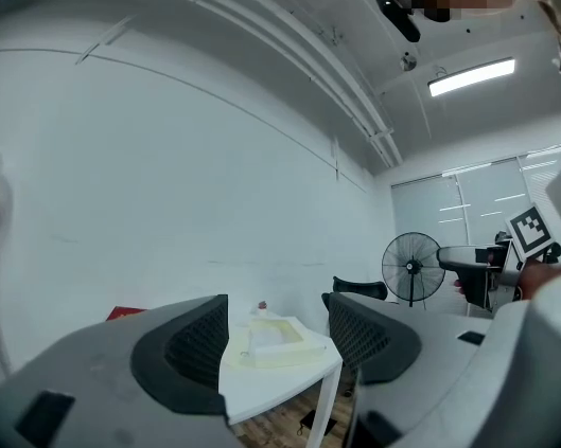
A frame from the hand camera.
From the viewpoint of this photo, the spot at pixel column 312, row 232 is 132.9 cm away.
Weighing the spot at pixel column 222, row 93 against the spot at pixel column 190, row 272 for camera distance, the nearer is the spot at pixel column 190, row 272.
The spot at pixel column 182, row 138 sits 74.2 cm from the camera.
As the crow flies, the spot at pixel column 312, row 232 to the spot at pixel column 157, row 303 is 115.3 cm.
The spot at pixel column 409, row 126 appears at a camera distance of 223.2 cm.
The distance from the camera to the spot at pixel column 157, row 303 is 59.0 cm.
From where the picture was taken, the spot at pixel column 132, row 238 is about 56.1 cm away.
The real-world distance between the spot at pixel column 409, row 126 and the spot at pixel column 182, row 138 is approximately 360.8 cm.
